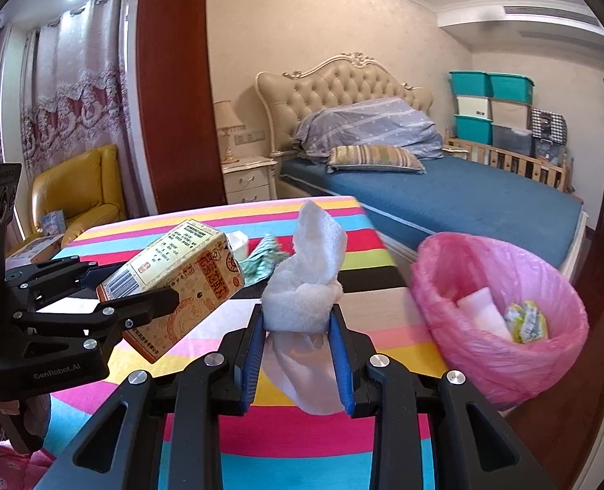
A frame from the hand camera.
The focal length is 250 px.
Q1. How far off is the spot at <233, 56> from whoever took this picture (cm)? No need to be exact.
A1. 161 centimetres

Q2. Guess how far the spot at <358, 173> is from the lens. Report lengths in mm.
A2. 1345 millimetres

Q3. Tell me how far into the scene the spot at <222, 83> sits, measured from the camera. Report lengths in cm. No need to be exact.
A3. 168 centimetres

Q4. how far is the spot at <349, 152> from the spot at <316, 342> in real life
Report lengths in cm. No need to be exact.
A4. 142 centimetres

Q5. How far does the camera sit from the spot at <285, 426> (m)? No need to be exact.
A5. 0.15 metres

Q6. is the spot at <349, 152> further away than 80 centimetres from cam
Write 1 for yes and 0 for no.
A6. 1

